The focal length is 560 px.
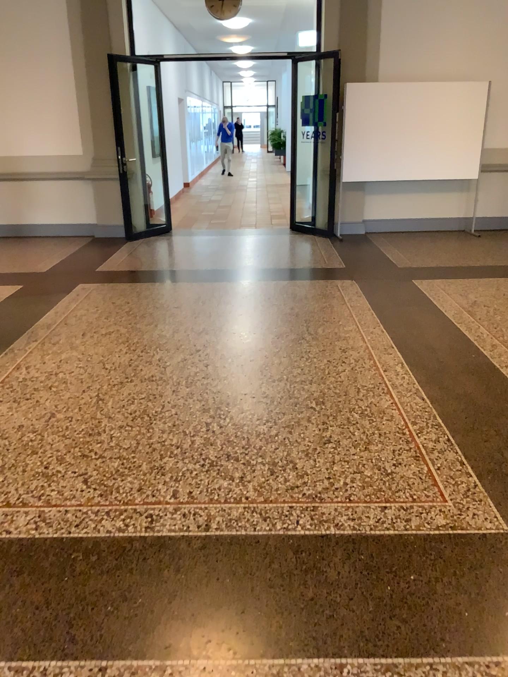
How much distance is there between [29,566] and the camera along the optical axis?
79.1 inches

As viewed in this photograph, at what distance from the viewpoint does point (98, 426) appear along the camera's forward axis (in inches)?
116

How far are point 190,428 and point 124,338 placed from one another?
1458mm

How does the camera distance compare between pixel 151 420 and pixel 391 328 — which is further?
pixel 391 328

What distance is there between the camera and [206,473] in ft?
8.29

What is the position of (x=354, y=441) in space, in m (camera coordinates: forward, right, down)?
(2.77, 0.50, 0.54)

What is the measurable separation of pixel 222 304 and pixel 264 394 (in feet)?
5.67

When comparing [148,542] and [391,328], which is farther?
[391,328]

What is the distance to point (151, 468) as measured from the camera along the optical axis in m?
2.57

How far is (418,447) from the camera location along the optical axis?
2709mm

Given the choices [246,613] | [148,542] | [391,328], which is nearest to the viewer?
[246,613]

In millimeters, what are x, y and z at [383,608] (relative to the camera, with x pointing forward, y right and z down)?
(1809, 419, 888)

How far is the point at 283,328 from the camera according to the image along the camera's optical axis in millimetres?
4316

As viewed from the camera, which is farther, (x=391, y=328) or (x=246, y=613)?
(x=391, y=328)

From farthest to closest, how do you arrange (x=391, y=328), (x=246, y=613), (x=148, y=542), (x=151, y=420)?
(x=391, y=328) > (x=151, y=420) > (x=148, y=542) > (x=246, y=613)

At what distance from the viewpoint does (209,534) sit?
7.06 ft

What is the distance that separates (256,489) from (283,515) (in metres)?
0.21

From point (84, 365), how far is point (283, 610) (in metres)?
2.35

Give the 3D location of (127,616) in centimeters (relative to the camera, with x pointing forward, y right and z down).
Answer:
(179, -40, 91)

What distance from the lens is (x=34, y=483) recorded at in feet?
8.11

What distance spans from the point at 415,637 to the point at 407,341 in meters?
2.54

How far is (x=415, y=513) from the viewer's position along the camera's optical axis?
2.24 metres

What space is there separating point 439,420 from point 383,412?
0.94ft
